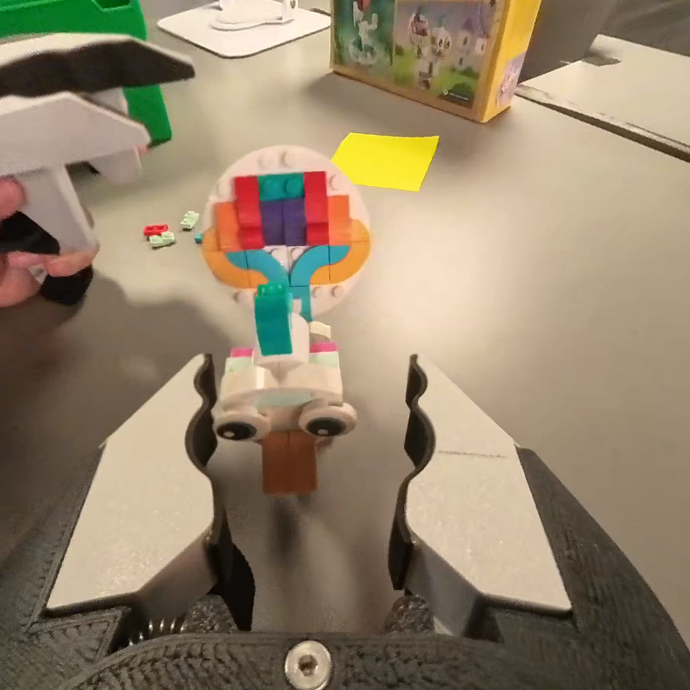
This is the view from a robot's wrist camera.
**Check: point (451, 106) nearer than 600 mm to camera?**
Yes.

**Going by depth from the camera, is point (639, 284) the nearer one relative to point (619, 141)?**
Yes.

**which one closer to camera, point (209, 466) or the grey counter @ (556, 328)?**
point (209, 466)

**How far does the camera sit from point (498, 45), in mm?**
339

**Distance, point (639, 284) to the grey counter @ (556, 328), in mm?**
62

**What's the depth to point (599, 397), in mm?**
195

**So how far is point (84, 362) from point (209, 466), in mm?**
104

